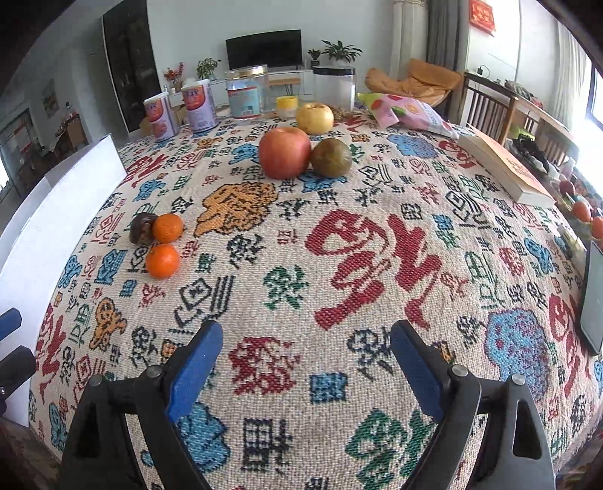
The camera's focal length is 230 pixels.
Query: what is distance of the point at (x=381, y=293) to the camera
Tell me briefly.
Result: 17.0 cm, roughly.
Query: Which one's further back, the point at (x=184, y=285) or the point at (x=331, y=421)? Tell me briefly.
Result: The point at (x=184, y=285).
Query: Please give distance of the point at (x=184, y=285) from the point at (x=362, y=69). Tell me briefly.
Result: Around 294.4 cm, point to point.
